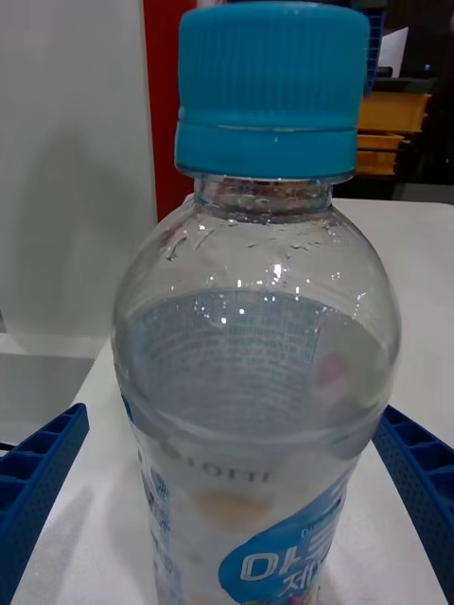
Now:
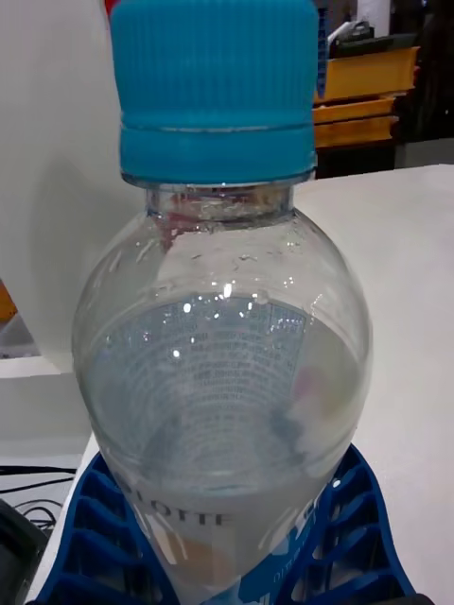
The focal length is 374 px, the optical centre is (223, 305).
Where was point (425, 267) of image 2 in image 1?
[429, 292]
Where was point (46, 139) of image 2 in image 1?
[56, 108]
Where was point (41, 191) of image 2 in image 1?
[40, 160]
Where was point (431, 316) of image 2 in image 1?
[437, 338]
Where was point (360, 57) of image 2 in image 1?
[376, 92]
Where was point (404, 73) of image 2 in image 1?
[414, 116]
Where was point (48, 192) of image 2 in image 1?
[48, 163]
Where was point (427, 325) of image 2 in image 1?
[433, 346]
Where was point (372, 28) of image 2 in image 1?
[391, 68]
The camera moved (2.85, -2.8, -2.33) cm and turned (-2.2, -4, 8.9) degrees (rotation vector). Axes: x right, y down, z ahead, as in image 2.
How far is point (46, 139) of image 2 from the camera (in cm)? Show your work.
Same point in image 1: (56, 108)
Lens distortion: small
Without the rotation = (56, 108) rotated by (2.2, 4, -8.9) degrees = (55, 122)
Disparity in y = 122 - 139 = -17 px
Pixels from centre = 122 - 305 = -183 px
Depth = (focal length · move down - pixels from centre · move ahead) / disparity = (374 · (-2.8) - (-183) · (-2.33)) / (-17) = (-1047.2 - 426.39) / (-17) = -1473.59 / (-17) = 86.7 cm
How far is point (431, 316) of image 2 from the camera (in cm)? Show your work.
Same point in image 1: (437, 338)
Lens distortion: small
Without the rotation = (437, 338) rotated by (2.2, 4, -8.9) degrees = (474, 288)
Disparity in x = 474 - 431 = 43 px
Pixels from centre = 474 - 223 = 251 px
Depth = (focal length · move right - pixels from centre · move ahead) / disparity = (374 · 2.85 - 251 · (-2.33)) / 43 = (1065.9 - (-584.83)) / 43 = 1650.73 / 43 = 38.4 cm
